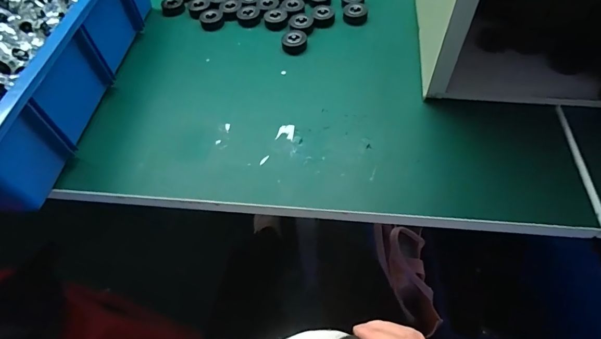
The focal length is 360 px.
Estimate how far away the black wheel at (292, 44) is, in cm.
54.3
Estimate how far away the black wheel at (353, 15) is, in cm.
57.7
